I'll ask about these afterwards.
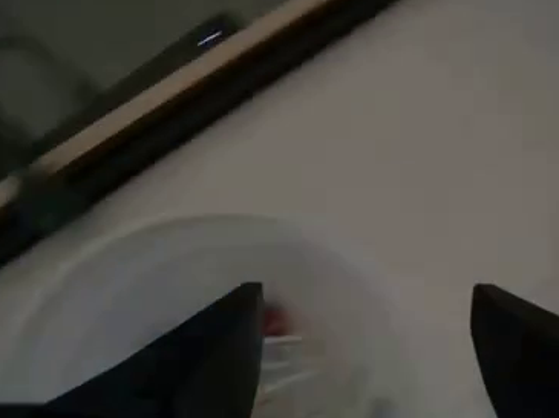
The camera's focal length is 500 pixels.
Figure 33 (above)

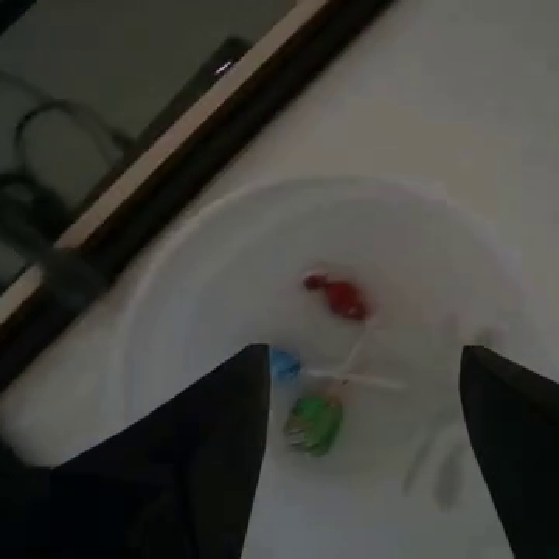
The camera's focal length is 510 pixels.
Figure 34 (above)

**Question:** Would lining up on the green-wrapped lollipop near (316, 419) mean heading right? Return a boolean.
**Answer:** False

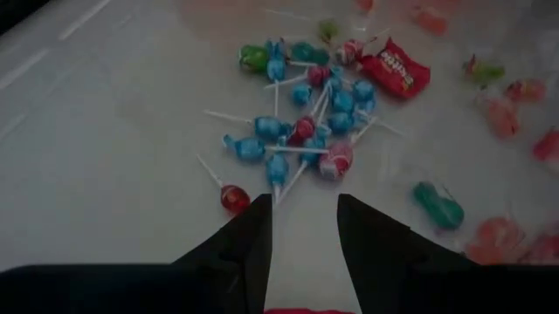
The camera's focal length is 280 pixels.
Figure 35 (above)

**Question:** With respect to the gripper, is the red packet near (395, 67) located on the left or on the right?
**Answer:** Right.

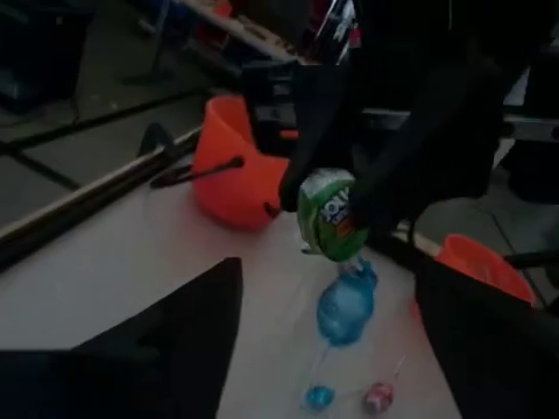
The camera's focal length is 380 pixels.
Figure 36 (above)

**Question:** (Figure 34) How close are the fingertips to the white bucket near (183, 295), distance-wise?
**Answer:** 197 mm.

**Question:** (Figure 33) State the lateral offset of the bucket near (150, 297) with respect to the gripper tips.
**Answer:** 109 mm left.

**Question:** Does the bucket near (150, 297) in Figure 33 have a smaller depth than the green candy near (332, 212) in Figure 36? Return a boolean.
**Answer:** False

